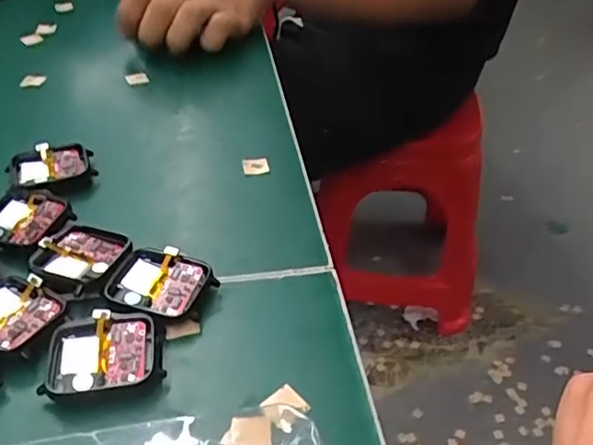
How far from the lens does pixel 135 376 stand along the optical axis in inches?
9.26

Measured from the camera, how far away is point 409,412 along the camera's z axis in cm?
108.6

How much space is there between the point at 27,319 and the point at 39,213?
0.233ft

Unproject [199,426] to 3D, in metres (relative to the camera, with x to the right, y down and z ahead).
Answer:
(-0.038, 0.079, 0.227)

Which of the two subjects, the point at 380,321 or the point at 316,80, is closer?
the point at 316,80

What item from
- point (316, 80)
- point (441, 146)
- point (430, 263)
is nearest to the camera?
point (316, 80)

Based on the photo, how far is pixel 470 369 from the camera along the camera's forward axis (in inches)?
45.71

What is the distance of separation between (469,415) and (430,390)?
8.1cm

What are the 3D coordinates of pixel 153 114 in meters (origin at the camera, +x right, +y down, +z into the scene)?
(-0.126, -0.095, 0.517)

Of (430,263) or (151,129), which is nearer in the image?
(151,129)

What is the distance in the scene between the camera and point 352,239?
5.015 feet

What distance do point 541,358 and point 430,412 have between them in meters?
0.276

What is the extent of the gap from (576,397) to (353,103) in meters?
0.654

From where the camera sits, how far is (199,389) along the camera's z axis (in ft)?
0.787

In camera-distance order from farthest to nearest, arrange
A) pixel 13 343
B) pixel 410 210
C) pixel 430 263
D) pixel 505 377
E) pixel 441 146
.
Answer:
pixel 430 263 → pixel 410 210 → pixel 505 377 → pixel 441 146 → pixel 13 343

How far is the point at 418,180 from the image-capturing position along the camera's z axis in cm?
108.7

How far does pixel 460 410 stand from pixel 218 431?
37.68 inches

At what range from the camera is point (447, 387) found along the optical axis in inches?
44.12

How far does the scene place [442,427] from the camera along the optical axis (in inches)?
41.73

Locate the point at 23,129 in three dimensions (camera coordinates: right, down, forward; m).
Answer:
(-0.176, -0.060, 0.378)

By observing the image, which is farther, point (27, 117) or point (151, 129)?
point (151, 129)

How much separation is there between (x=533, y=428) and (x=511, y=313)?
1.027 feet

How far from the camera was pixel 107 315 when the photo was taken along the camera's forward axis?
0.827ft
